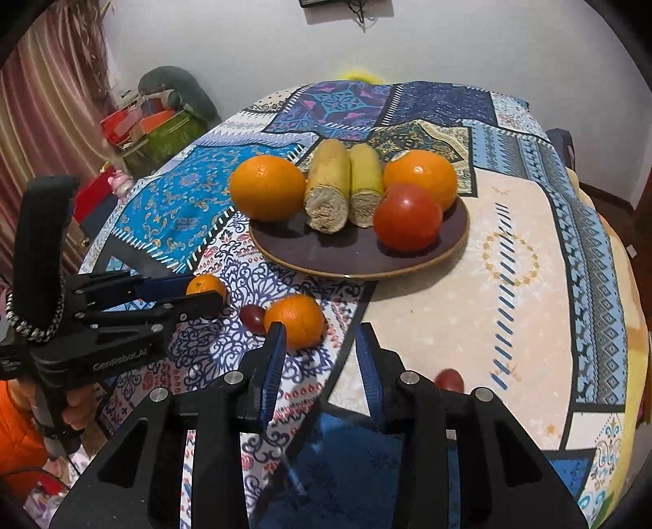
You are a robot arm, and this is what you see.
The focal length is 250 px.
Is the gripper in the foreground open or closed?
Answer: Open
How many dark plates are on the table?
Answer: One
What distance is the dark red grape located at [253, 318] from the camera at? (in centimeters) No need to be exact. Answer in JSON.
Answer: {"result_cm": 17}
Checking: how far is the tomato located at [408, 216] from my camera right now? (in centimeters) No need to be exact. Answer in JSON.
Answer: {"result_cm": 15}
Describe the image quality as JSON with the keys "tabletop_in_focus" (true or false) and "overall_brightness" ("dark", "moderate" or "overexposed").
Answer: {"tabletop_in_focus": true, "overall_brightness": "moderate"}
